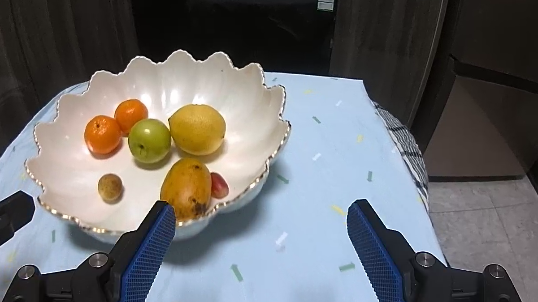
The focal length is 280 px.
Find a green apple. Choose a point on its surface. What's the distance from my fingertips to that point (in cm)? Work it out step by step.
Where the fingertips would meet: pixel (263, 205), depth ≈ 12.9 cm
Green apple: pixel (148, 139), depth ≈ 26.5 cm
Forward = object depth − fingertip depth = 26.5 − 12.9 = 13.6 cm
Right of the fingertips ≈ -11.5 cm
Down from the fingertips ≈ -2.6 cm
Straight-line distance = √(forward² + right² + down²) = √(13.6² + (-11.5)² + (-2.6)²) = 18.0 cm
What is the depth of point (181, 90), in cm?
37.5
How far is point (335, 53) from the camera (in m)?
0.757
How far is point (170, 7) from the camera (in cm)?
70.8
